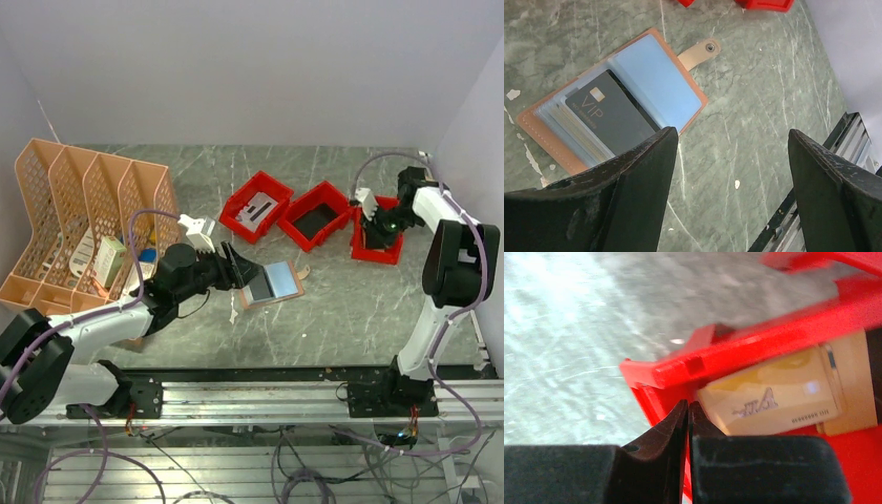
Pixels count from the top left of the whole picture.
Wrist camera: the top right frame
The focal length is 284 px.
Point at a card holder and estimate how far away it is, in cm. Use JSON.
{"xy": [694, 55], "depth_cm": 32.9}
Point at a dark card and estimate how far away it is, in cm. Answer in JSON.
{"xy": [612, 113], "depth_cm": 23.5}
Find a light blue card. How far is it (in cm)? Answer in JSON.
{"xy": [660, 87], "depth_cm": 28.5}
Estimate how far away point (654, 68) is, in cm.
28.6
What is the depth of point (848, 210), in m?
0.071
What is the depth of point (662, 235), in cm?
26.3
